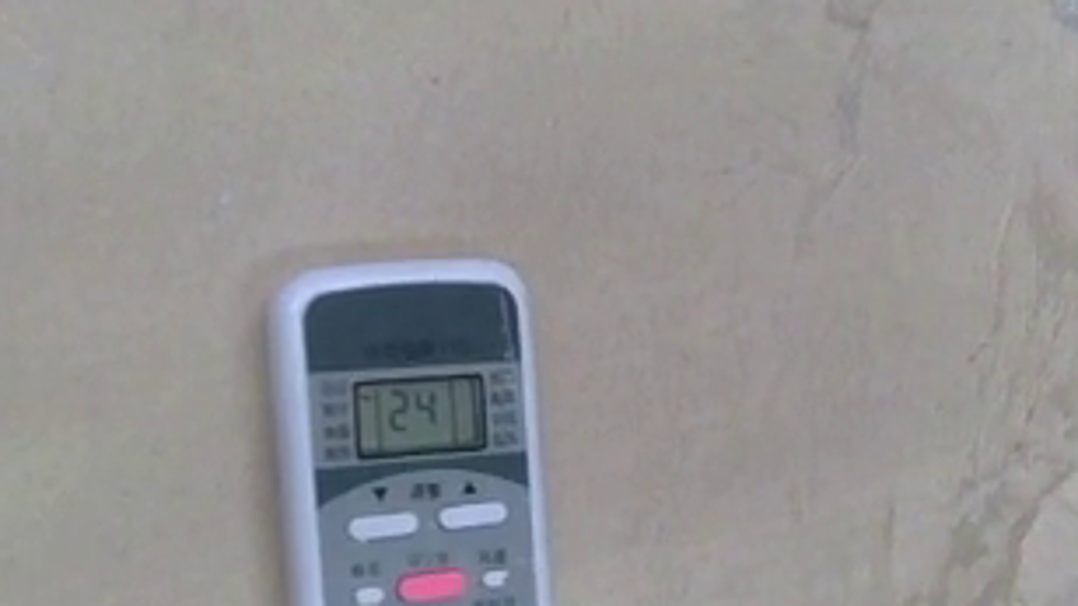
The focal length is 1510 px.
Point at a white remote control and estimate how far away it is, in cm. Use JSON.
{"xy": [397, 338], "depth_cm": 30.1}
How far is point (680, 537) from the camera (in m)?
0.343
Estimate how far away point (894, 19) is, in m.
0.361
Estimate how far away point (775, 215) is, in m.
0.350
